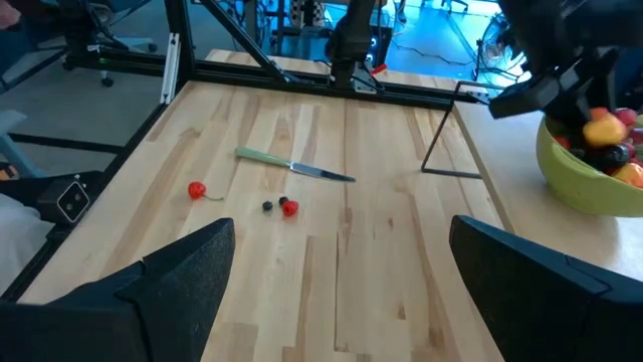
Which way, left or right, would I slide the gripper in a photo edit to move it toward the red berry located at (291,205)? left
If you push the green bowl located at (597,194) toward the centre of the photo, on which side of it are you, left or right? right
